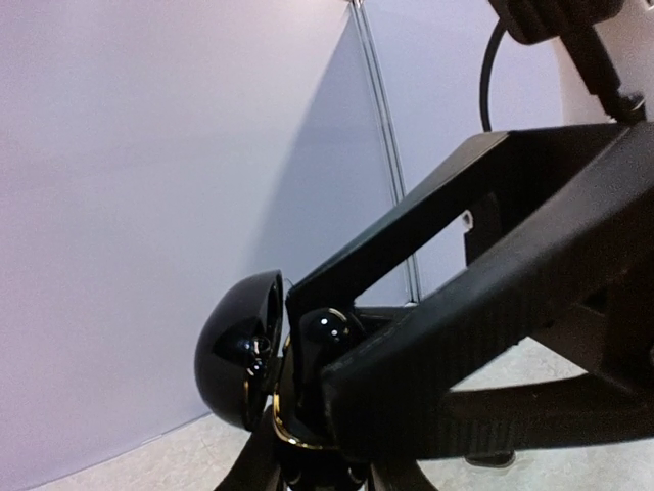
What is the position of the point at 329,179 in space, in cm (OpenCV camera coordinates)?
(1.4, -14.7, 82.3)

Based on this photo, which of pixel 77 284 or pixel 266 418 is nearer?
pixel 266 418

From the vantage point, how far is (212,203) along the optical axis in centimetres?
63.2

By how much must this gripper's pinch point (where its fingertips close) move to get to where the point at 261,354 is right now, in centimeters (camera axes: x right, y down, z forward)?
(-1.4, -2.8, -2.0)

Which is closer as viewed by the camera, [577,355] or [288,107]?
[577,355]

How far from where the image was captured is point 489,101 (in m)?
0.72

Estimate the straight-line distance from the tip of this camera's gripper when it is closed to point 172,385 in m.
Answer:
0.59

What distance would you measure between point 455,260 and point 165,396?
0.78m

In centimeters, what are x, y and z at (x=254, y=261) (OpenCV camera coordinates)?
(-13.8, 4.1, 68.8)

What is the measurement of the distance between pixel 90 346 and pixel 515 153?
62.4 centimetres

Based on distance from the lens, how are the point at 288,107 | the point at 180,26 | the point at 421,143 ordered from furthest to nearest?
1. the point at 421,143
2. the point at 288,107
3. the point at 180,26

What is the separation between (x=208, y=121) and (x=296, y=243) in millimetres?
318

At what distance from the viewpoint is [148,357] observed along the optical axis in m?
0.54

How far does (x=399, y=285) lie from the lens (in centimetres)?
98.9

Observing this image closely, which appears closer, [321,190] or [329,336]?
[329,336]

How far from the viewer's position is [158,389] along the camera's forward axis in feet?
1.79

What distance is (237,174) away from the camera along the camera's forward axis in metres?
0.67

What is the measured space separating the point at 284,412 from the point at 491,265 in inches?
1.83

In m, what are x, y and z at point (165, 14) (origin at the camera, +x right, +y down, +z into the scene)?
(-0.317, -0.451, 0.546)

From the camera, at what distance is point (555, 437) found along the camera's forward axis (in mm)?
45

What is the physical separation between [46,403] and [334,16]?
1.12m

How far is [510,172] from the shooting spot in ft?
0.27

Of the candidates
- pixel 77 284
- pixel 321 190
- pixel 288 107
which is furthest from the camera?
pixel 321 190

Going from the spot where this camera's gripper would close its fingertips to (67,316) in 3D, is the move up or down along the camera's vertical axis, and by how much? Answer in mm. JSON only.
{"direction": "down", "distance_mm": 70}

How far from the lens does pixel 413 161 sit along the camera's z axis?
93.7 cm

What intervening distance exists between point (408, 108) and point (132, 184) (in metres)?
0.73

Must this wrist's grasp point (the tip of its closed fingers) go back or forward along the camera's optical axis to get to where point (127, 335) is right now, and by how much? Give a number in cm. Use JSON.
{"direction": "forward", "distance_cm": 42.6}
